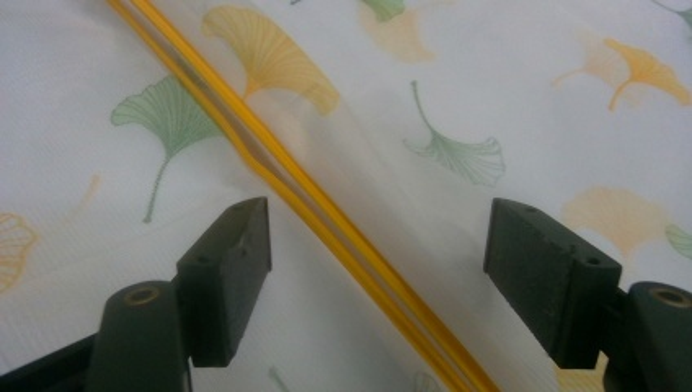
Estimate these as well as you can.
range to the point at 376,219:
0.139m
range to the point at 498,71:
0.187m
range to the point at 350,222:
0.138m
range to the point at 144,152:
0.135m
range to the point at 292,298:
0.119m
